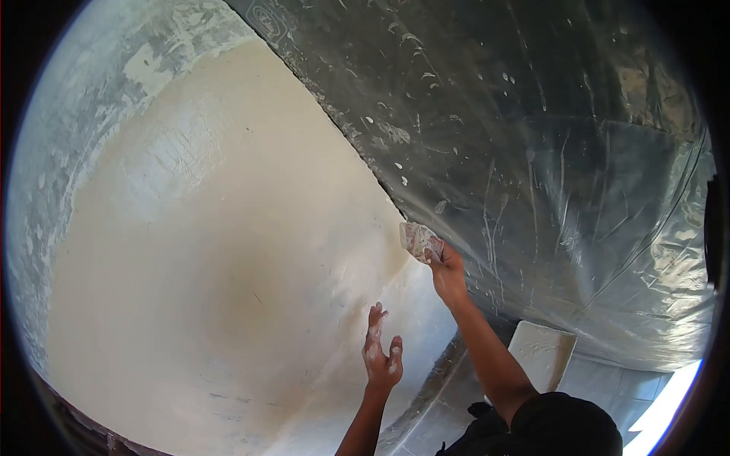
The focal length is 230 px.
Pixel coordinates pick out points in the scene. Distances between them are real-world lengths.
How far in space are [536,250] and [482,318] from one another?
17.8cm

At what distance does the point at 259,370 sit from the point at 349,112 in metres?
0.516

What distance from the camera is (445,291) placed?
37.1 cm

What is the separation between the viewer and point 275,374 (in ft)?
1.329

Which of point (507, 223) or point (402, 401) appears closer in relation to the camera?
point (507, 223)

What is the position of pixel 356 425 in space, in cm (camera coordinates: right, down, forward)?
(-1.5, 36.8, 33.5)

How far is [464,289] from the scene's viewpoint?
37.5 centimetres

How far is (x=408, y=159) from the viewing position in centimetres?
38.3

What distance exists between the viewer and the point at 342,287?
478 millimetres

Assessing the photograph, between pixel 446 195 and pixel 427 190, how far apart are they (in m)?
0.039

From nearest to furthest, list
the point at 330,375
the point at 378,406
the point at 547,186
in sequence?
the point at 547,186, the point at 378,406, the point at 330,375

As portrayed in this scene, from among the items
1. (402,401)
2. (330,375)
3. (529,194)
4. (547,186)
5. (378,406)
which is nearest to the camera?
(547,186)

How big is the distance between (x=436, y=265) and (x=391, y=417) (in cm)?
85.3

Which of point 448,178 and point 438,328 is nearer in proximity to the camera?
point 448,178

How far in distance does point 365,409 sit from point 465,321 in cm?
24.7

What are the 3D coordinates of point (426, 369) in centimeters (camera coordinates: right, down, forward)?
(26.5, 58.5, 85.9)

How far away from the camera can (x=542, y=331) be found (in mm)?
669

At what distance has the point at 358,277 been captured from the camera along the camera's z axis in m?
0.500

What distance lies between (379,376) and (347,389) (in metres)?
0.274

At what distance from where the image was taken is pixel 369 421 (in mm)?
336

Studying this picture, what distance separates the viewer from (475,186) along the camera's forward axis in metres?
0.345

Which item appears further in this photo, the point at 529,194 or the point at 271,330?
the point at 271,330

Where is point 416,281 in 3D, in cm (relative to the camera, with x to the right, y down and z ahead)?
(14.7, 13.5, 64.5)
